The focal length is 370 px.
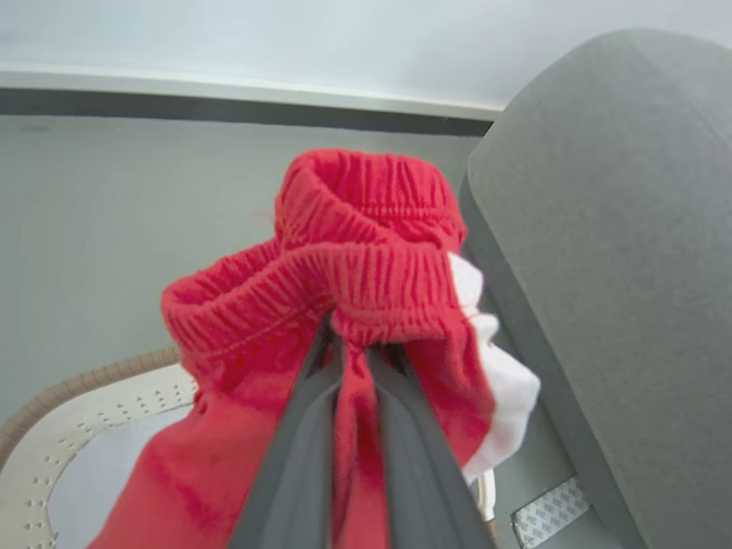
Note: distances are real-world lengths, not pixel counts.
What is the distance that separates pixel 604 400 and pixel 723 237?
6.84 inches

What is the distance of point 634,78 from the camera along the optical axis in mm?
354

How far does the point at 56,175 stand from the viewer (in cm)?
42.4

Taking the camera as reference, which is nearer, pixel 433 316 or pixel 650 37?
pixel 433 316

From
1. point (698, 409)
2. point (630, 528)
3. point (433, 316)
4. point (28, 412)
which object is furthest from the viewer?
point (630, 528)

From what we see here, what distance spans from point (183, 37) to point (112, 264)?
291mm

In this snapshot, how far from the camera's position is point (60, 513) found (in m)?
0.238

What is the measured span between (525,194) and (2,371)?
0.554m

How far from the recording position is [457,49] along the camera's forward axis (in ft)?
1.992

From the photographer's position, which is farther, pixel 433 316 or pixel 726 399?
pixel 726 399

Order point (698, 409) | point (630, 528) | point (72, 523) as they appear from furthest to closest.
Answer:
point (630, 528) → point (698, 409) → point (72, 523)

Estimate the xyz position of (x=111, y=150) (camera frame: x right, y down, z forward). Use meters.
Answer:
(-0.331, -0.162, 0.470)

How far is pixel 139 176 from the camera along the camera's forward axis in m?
0.467

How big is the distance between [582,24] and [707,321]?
1.909 feet

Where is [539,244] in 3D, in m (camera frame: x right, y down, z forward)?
(0.189, -0.032, 0.416)

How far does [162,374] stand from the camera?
246 millimetres

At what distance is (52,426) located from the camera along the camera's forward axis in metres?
0.218

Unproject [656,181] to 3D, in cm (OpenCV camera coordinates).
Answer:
(25.0, -8.0, 32.7)

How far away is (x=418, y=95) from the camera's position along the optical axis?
666mm

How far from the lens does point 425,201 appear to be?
110mm

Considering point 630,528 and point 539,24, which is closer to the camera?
point 630,528

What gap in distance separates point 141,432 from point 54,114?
1.457 feet

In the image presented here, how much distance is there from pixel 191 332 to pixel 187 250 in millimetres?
378
